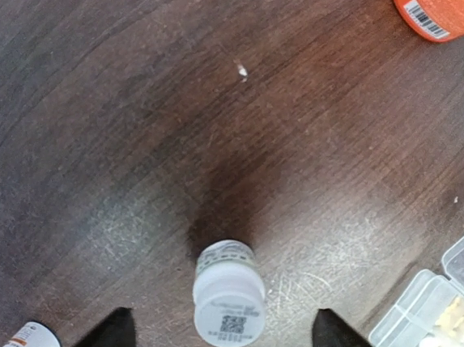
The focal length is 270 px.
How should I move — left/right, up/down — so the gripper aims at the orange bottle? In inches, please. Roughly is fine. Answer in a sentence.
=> 4in right and 5in up should do it.
